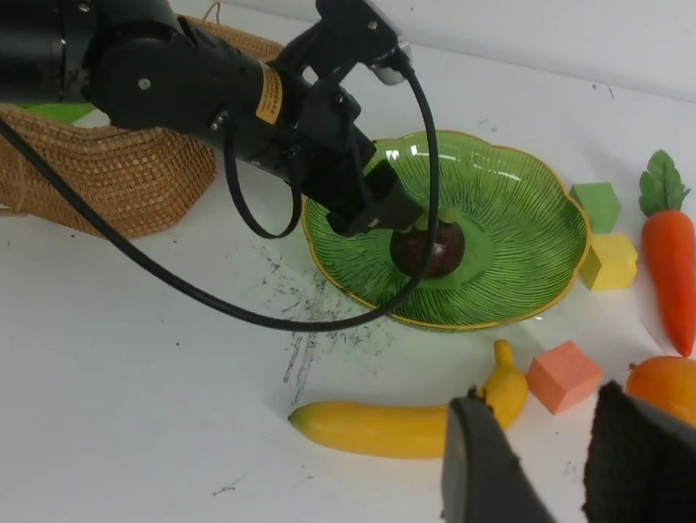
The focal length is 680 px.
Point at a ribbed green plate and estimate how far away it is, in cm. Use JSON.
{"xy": [524, 223], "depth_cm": 62.8}
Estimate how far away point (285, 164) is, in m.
0.420
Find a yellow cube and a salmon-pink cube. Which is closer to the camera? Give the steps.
Yellow cube: pixel (607, 271), depth ≈ 57.0 cm
Salmon-pink cube: pixel (563, 376), depth ≈ 49.7 cm
Comparison: 49.7 < 57.0
Answer: salmon-pink cube
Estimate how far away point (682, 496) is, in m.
0.083
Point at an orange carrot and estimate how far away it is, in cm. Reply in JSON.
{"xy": [670, 248], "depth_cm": 56.9}
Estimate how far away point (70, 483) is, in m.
0.504
